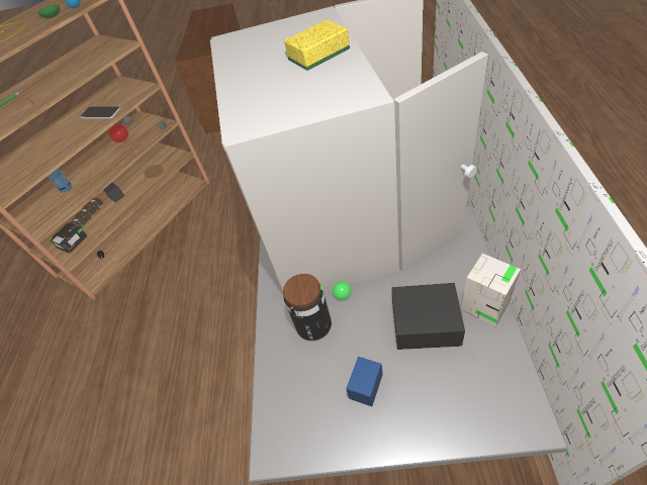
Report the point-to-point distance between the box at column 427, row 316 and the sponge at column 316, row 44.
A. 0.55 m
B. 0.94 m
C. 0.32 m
A.
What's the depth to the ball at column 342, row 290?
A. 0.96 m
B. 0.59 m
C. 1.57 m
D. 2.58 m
A.
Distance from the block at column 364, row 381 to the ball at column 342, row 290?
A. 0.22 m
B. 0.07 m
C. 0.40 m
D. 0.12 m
A.
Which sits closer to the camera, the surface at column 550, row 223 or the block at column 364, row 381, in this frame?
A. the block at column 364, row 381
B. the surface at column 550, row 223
A.
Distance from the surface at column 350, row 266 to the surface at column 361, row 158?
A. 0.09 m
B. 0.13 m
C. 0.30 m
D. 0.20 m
C.
